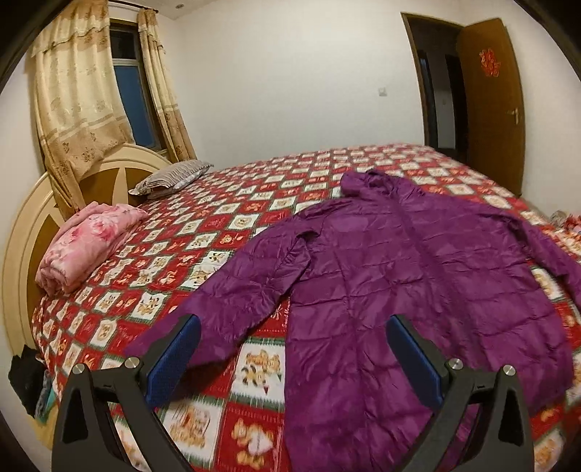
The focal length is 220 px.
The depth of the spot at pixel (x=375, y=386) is 7.3 inches.
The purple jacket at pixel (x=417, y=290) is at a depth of 10.6 inches.
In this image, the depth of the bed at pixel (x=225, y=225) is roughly 25.0 inches.
